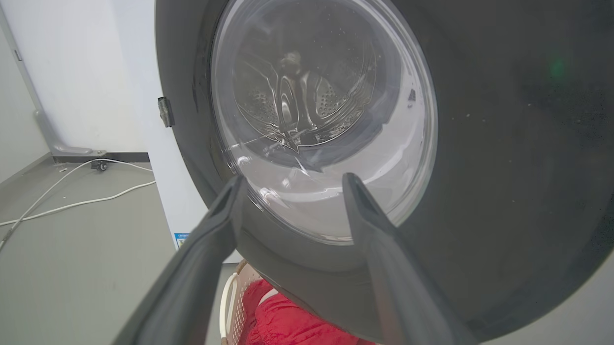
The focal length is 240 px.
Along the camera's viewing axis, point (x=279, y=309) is 47cm out.
